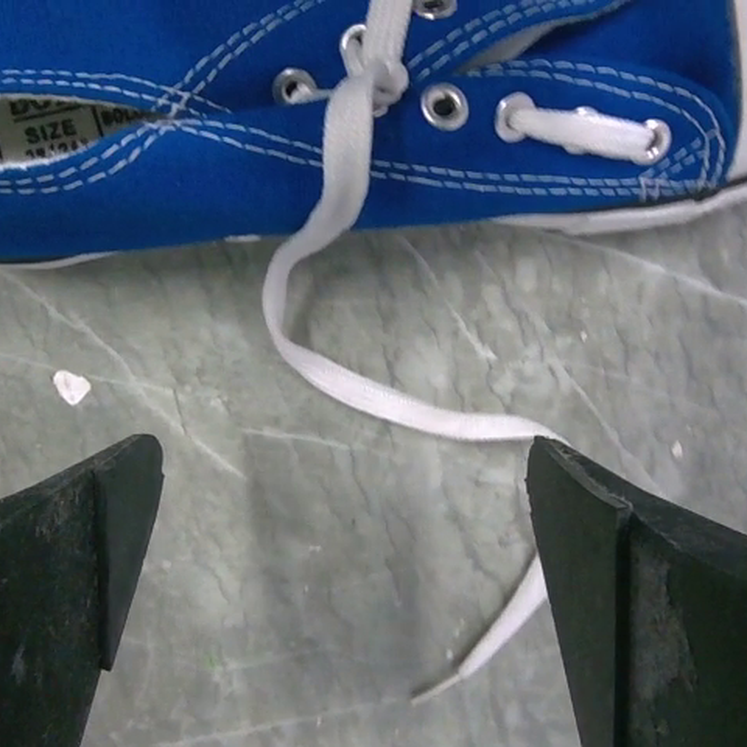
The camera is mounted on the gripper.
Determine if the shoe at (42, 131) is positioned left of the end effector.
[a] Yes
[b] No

[a] Yes

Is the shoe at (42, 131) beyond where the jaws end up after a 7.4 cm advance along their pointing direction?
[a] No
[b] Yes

[a] No

